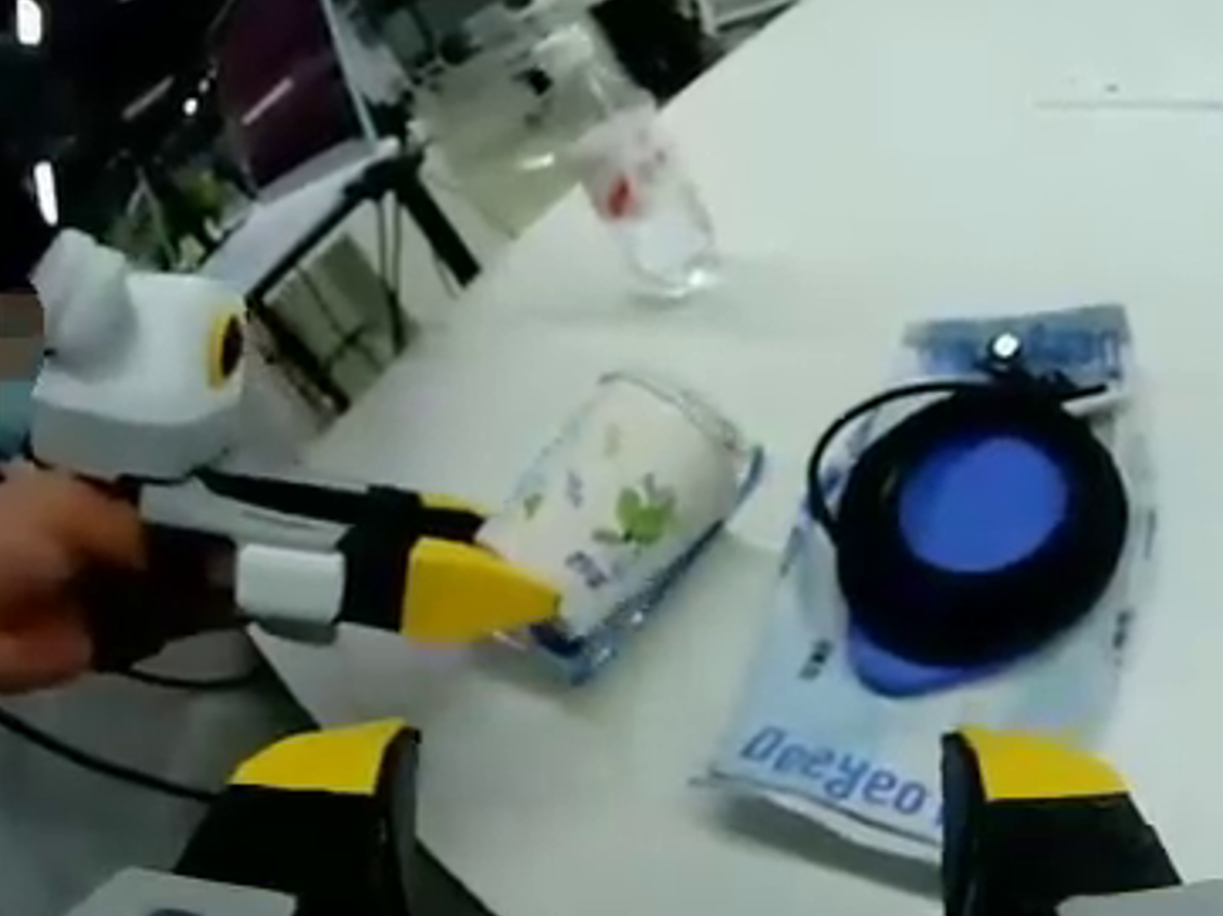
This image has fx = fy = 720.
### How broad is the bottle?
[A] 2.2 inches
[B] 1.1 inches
[A] 2.2 inches

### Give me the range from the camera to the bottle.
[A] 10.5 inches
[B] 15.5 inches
[B] 15.5 inches

